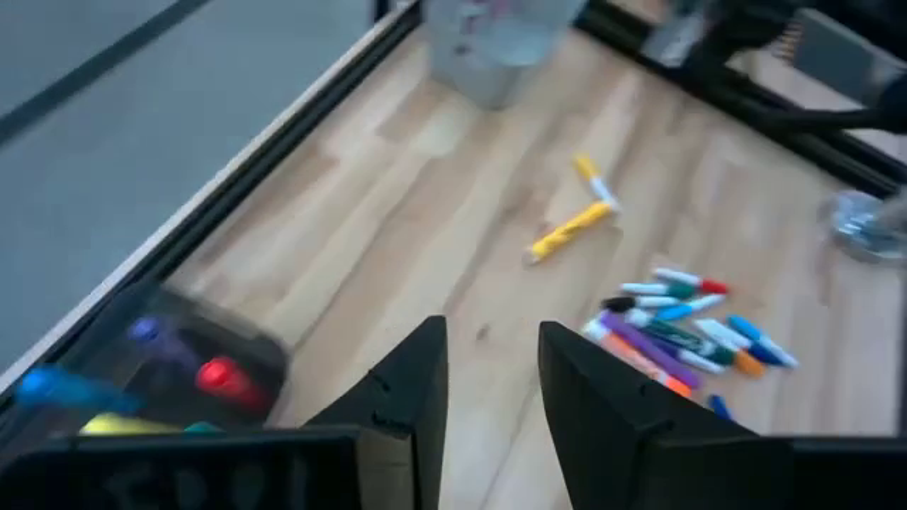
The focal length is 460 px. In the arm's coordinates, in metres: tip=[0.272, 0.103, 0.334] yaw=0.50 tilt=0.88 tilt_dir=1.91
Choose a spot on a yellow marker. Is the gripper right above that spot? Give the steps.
Yellow marker: at (584, 220)
Going straight down, the gripper lands at: (398, 467)
Error right in the picture ≈ 0.189 m
Error up in the picture ≈ 0.254 m
Picture right, in the arm's axes = (cos(yaw), sin(yaw)) = (cos(0.50), sin(0.50)) = (0.878, 0.479)
Picture up, in the arm's axes = (-sin(yaw), cos(yaw)) = (-0.479, 0.878)
Move = error right × picture right + error up × picture up = 0.189 × (0.878, 0.479) + 0.254 × (-0.479, 0.878) = (0.044, 0.314) m
New position = tip + move = (0.272, 0.103) + (0.044, 0.314) = (0.316, 0.417) m
Length of the move = √(0.044² + 0.314²) = 0.317 m
Lined up (within 0.02 m)? 0.317 ≥ 0.02, so no
